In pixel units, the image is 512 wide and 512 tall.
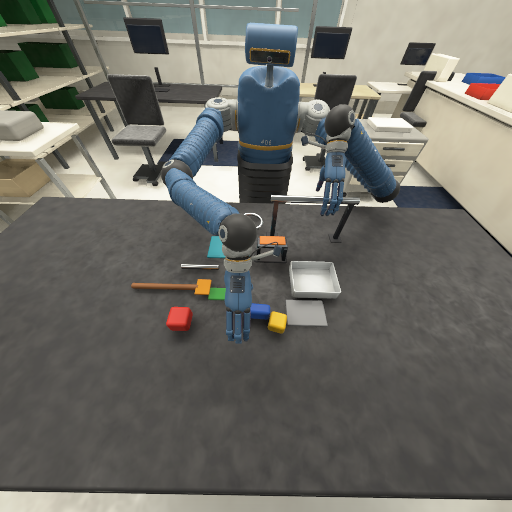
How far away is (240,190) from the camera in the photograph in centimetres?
124.5

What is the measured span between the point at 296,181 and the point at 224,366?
2.51m

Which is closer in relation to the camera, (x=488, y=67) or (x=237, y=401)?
(x=237, y=401)

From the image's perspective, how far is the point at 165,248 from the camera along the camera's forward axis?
830 millimetres

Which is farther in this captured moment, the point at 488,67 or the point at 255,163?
the point at 488,67

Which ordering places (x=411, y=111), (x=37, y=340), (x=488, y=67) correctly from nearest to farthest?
(x=37, y=340)
(x=411, y=111)
(x=488, y=67)

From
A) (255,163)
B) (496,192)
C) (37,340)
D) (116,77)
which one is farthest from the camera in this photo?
(116,77)

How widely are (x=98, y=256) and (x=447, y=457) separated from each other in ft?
3.96

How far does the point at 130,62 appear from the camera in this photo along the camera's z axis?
3948mm

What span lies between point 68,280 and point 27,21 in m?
4.31

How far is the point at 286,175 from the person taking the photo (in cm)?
112.5

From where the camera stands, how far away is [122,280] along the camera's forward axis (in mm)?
729

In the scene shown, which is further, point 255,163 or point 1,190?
point 1,190

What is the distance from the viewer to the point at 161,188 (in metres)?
2.45

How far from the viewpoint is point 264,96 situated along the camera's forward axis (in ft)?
3.05

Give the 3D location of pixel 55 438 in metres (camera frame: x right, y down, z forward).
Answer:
(-0.463, 0.422, 0.462)

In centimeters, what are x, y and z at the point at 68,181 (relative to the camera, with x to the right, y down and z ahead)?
(-184.7, -73.4, 196.9)

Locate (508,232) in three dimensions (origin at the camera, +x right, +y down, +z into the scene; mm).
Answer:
(2222, -207, 1759)

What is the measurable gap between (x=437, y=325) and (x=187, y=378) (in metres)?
0.79

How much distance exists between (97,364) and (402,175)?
2.79 m

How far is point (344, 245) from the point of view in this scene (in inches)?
34.08

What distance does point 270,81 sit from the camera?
92.0cm

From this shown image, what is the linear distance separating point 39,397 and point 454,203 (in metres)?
3.59
